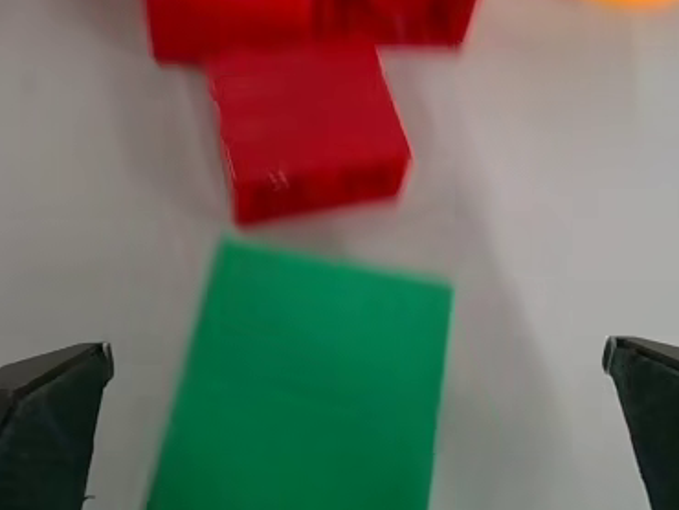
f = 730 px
estimated 3D distance, the single red brick seen at (x=307, y=131) to the green block seen at (x=300, y=419) (inches)	2.4
estimated 3D distance, the spot at pixel (x=303, y=72) to the spot at pixel (x=511, y=404) (inches)	3.0
estimated 3D distance, the spot at pixel (x=371, y=144) to the spot at pixel (x=278, y=90) (inches)	0.9
estimated 3D distance, the spot at pixel (x=487, y=193) to the spot at pixel (x=382, y=215) (inches)	0.9
camera distance difference the spot at pixel (x=511, y=404) vs the green block seen at (x=300, y=419) (inches)	1.1
depth excess of the spot at pixel (x=303, y=72) over the spot at pixel (x=355, y=353) (inches)	1.7
the single red brick seen at (x=307, y=131) depth (inches)	5.5
measured depth of the spot at pixel (x=278, y=90) (inches)	5.7
